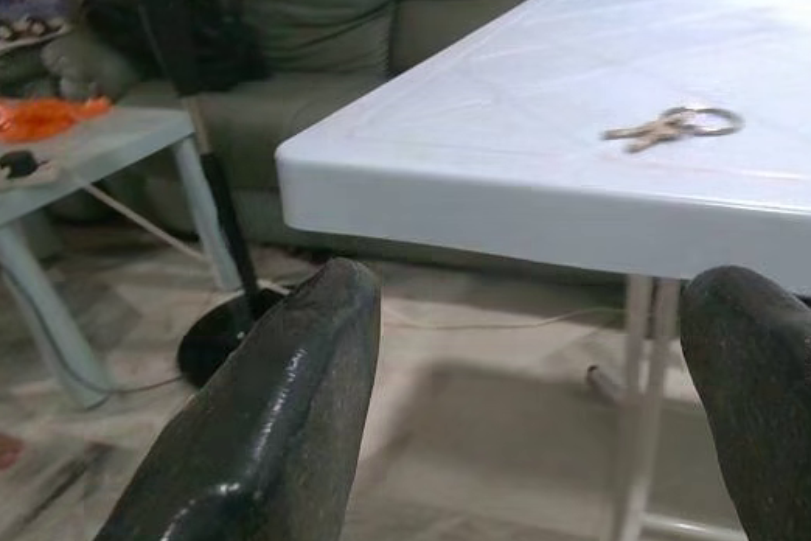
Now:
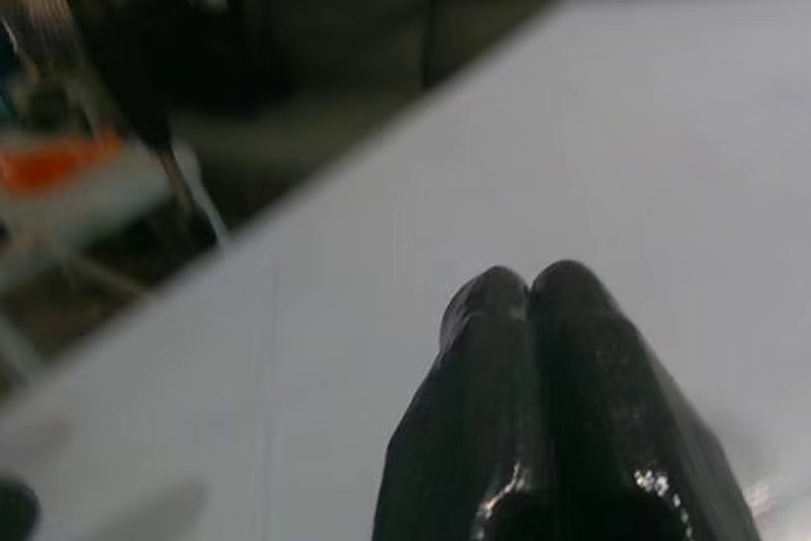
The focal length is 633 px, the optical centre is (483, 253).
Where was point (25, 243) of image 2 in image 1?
[49, 171]
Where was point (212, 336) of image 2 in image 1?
[439, 95]
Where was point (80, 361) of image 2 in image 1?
[363, 104]
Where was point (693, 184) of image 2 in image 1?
[685, 50]
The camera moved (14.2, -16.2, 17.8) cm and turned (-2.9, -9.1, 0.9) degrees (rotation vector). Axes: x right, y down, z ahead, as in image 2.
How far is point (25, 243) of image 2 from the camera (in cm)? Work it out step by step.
Match in image 1: (49, 171)
Lens distortion: small
Without the rotation = (49, 171) rotated by (2.9, 9.1, -0.9) degrees = (180, 152)
Shift in x = 180 - 25 = 155 px
Pixels from centre = 180 - 483 = -303 px
Depth = (focal length * move right - pixels from centre * move ahead) / shift = (633 * 14.2 - (-303) * 17.8) / 155 = (8988.6 - (-5393.4)) / 155 = 14382 / 155 = 92.8 cm
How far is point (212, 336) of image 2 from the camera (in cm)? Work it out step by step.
Match in image 1: (439, 95)
Lens distortion: small
Without the rotation = (439, 95) rotated by (2.9, 9.1, -0.9) degrees = (537, 60)
Shift in x = 537 - 212 = 325 px
Pixels from centre = 537 - 483 = 54 px
Depth = (focal length * move right - pixels from centre * move ahead) / shift = (633 * 14.2 - 54 * 17.8) / 325 = (8988.6 - 961.2) / 325 = 8027.4 / 325 = 24.7 cm
